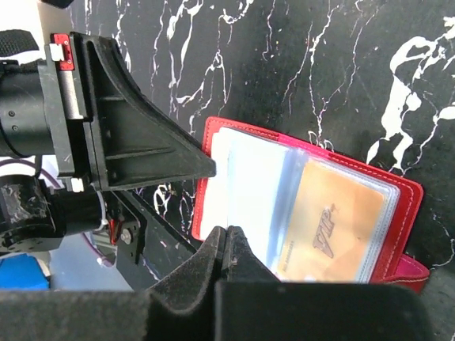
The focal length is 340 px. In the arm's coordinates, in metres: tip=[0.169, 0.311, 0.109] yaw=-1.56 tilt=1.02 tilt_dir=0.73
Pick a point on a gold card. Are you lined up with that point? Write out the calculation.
Gold card: pixel (338, 207)
Where the gripper would land, going straight down: (330, 206)
Offset right in the image ~ 0.005 m
Offset up in the image ~ 0.000 m
Image right, in the arm's axes = (cos(yaw), sin(yaw)) = (cos(-1.56), sin(-1.56)) = (0.011, -1.000)
Image up, in the arm's axes = (-sin(yaw), cos(yaw)) = (1.000, 0.011)
Move = offset right * image right + offset up * image up = 0.005 * (0.011, -1.000) + 0.000 * (1.000, 0.011) = (0.000, -0.005) m
Target = tip + move = (0.169, 0.311) + (0.000, -0.005) = (0.169, 0.306) m
Distance to move = sqrt(0.000**2 + (-0.005)**2) = 0.005 m
Lined up (within 0.02 m)? 0.005 < 0.02, so yes
